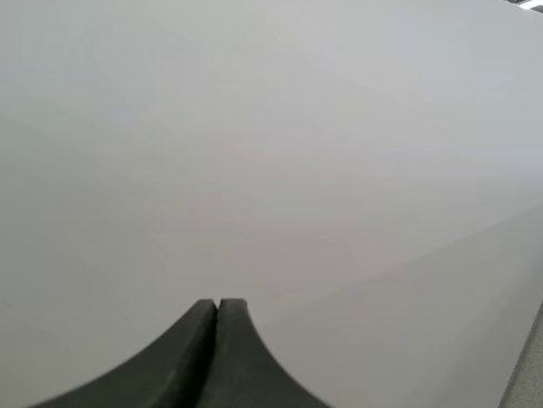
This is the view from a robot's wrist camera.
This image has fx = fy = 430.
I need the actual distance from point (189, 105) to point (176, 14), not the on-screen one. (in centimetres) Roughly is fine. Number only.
8
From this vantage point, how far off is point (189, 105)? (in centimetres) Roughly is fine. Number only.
42
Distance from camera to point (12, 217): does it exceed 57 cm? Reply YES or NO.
NO
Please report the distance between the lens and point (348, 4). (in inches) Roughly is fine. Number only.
16
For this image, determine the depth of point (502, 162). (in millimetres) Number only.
470
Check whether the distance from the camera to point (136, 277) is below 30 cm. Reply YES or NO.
NO
